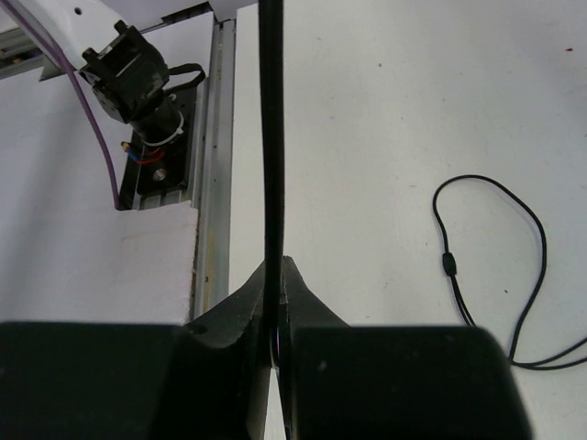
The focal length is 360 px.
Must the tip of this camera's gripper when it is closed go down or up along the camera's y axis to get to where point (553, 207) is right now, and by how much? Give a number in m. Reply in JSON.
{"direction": "up", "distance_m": 0.033}

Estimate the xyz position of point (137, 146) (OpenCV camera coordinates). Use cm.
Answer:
(-22.8, -11.6, 52.1)

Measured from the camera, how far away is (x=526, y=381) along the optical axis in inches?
10.48

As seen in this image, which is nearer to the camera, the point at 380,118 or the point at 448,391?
the point at 448,391

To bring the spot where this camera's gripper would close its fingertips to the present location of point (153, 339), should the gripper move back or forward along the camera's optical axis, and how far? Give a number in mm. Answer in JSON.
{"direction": "back", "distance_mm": 115}

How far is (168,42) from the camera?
2.123 feet

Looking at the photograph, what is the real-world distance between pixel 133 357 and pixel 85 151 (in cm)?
62.2

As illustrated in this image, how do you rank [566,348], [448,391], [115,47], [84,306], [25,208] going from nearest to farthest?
1. [448,391]
2. [566,348]
3. [115,47]
4. [84,306]
5. [25,208]

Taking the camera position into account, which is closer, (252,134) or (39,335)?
(39,335)

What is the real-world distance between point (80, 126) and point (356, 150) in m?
0.47

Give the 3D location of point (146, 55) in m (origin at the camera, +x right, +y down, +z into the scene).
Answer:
(-0.165, -0.190, 0.398)

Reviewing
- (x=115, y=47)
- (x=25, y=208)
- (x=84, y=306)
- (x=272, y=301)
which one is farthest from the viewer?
(x=25, y=208)

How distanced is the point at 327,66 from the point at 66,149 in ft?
1.42

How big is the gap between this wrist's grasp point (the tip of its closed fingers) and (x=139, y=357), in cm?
11.6

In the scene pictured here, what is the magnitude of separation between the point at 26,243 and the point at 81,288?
0.14 metres

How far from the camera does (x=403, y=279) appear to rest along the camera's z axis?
329mm

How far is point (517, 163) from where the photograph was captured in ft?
1.16

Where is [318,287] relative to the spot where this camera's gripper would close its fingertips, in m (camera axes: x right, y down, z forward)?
(0.030, 0.043, 0.197)

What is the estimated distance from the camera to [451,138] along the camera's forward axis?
1.280 ft

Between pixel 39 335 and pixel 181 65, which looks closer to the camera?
pixel 39 335

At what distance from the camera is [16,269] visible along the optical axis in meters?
0.47

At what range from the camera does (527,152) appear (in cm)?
35.8

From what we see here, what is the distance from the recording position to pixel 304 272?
358 millimetres

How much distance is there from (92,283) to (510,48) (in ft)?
1.89

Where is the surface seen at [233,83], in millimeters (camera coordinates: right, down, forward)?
(-93, -218, 552)

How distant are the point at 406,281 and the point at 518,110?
0.23 meters

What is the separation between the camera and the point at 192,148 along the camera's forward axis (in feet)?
1.60
